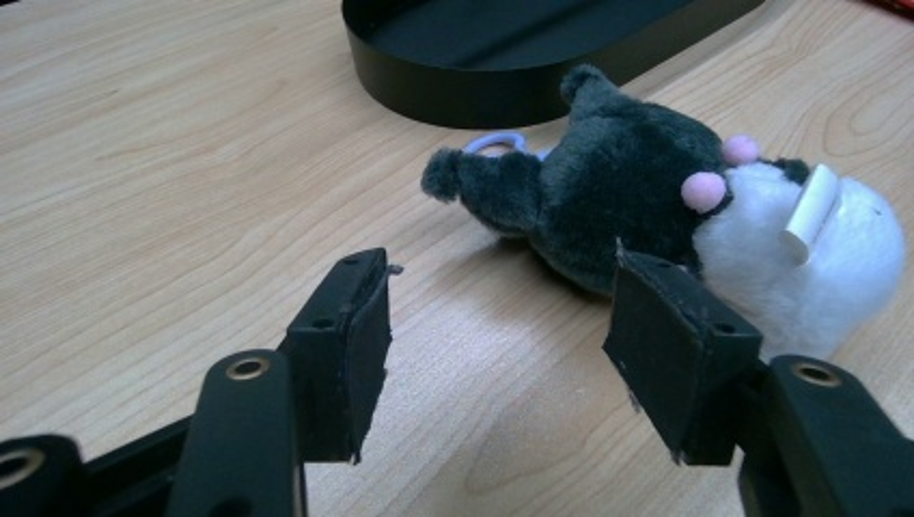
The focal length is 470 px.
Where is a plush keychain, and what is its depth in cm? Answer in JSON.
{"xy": [781, 231], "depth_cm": 10.2}
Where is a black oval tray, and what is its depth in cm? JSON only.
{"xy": [451, 80], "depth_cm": 20.7}
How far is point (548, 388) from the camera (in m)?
0.144
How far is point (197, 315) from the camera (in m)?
0.167
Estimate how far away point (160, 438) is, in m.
0.063
